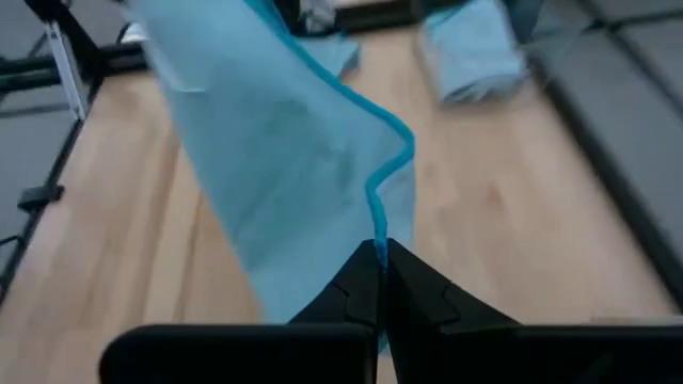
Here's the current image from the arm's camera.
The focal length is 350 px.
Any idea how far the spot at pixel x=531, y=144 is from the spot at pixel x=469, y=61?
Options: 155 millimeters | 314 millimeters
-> 155 millimeters
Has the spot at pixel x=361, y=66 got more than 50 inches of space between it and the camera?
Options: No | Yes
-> No
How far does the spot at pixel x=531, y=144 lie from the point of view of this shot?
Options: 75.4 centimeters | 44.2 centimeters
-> 44.2 centimeters
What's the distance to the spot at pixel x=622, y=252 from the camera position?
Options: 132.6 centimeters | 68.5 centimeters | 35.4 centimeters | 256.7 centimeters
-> 35.4 centimeters
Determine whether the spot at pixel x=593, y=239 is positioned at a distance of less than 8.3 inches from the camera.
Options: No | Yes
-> No
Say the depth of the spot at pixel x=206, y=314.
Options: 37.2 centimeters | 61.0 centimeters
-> 37.2 centimeters
